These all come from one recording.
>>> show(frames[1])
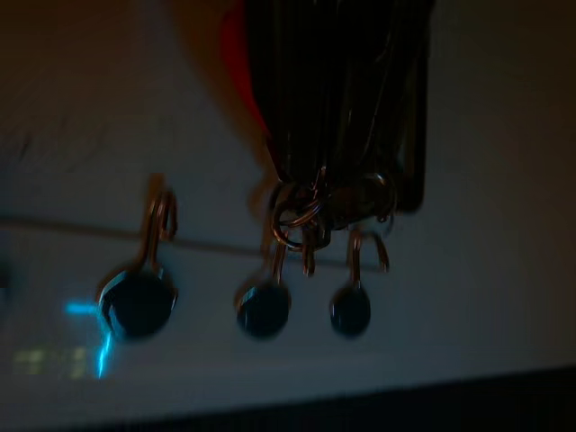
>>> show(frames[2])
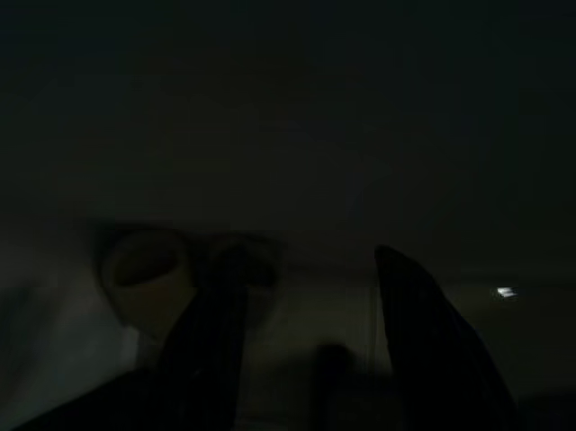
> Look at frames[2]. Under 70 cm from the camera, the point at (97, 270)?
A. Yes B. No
A.
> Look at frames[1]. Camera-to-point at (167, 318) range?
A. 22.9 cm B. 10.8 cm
B.
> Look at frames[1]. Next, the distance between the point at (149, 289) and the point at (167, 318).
1.1 cm
